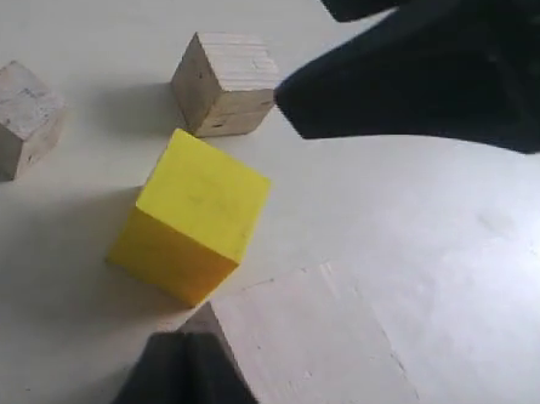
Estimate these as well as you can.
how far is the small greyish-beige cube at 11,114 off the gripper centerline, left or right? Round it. Left: 9 cm.
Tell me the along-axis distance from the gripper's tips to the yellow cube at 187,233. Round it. 16 cm.
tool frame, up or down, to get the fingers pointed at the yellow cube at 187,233 Down.
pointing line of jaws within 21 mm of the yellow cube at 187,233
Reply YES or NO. NO.
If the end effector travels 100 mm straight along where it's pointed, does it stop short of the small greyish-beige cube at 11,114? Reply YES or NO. YES.
